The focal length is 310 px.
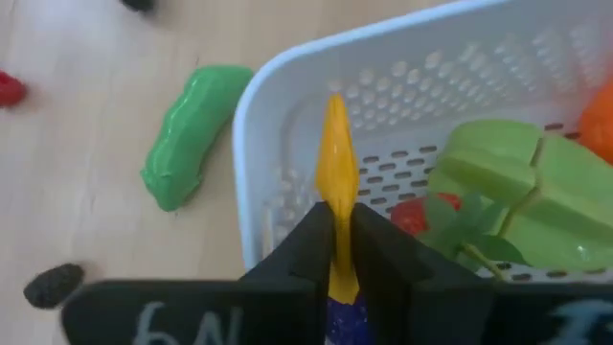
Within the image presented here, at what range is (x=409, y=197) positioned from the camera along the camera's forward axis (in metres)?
0.155

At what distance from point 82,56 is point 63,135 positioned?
57mm

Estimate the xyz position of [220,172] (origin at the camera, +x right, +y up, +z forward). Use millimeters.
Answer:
(-50, -1, 184)

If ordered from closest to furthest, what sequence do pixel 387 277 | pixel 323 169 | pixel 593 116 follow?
pixel 387 277 → pixel 323 169 → pixel 593 116

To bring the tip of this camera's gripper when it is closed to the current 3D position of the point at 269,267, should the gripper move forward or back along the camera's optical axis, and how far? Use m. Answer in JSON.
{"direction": "back", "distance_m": 0.047}

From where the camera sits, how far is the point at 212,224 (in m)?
0.183

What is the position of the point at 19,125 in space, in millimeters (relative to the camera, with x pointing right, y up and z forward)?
(-203, 32, 219)

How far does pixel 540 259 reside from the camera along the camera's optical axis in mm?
119

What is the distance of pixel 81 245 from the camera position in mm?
200

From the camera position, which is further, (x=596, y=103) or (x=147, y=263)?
(x=147, y=263)

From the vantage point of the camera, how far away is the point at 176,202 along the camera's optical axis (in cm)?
17.6

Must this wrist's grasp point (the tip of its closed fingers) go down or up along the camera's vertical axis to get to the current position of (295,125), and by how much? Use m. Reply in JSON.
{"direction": "up", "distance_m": 0.035}

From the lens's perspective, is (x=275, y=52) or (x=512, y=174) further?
(x=275, y=52)

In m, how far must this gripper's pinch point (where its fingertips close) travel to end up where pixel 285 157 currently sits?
0.029

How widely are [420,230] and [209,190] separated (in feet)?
0.394

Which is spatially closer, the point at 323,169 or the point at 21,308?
the point at 323,169

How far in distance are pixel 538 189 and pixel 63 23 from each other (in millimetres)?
299

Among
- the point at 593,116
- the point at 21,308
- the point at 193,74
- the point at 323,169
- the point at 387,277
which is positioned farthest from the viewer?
the point at 21,308

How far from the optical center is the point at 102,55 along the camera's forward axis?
21.0 cm

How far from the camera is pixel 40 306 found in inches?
7.23

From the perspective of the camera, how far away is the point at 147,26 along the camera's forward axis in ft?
0.670

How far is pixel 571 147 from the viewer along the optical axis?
112 mm

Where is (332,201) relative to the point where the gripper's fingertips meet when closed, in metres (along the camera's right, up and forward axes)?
(-0.002, 0.009, -0.014)

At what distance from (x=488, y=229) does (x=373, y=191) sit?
0.055m

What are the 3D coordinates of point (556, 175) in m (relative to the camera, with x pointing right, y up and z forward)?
(0.090, -0.002, 0.111)

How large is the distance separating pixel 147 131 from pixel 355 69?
15.2 centimetres

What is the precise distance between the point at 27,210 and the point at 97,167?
0.062 meters
